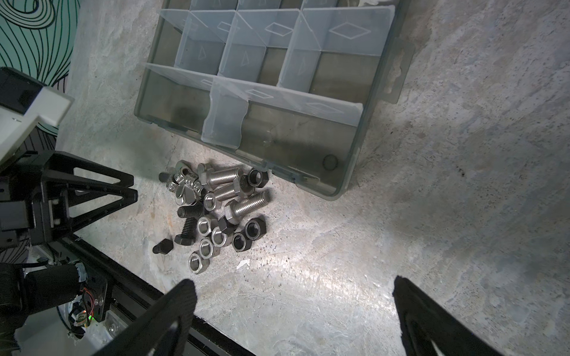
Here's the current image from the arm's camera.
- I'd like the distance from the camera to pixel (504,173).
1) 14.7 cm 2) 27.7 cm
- 1)
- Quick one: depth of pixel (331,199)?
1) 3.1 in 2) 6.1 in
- 2)
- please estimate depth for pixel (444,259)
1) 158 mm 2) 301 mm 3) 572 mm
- 1)
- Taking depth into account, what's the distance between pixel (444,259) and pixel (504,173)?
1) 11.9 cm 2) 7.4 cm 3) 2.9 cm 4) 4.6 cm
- 2)
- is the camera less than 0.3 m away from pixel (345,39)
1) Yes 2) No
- 1)
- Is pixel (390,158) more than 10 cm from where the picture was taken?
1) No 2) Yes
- 2)
